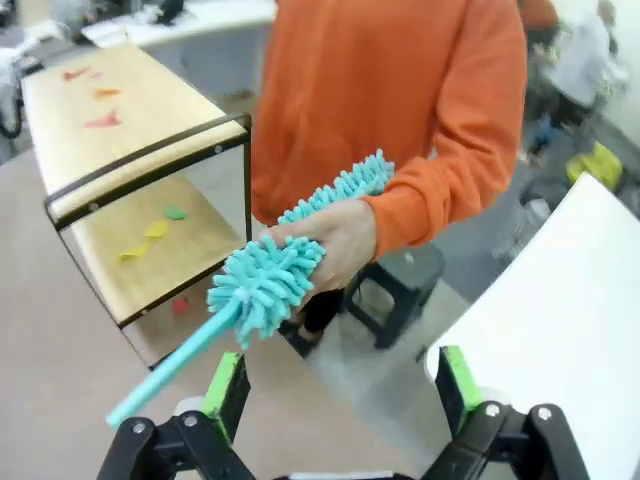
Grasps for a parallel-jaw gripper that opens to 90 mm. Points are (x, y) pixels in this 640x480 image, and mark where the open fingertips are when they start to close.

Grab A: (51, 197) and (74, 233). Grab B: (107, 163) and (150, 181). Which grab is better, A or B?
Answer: B

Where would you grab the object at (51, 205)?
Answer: [[129, 150], [161, 178]]

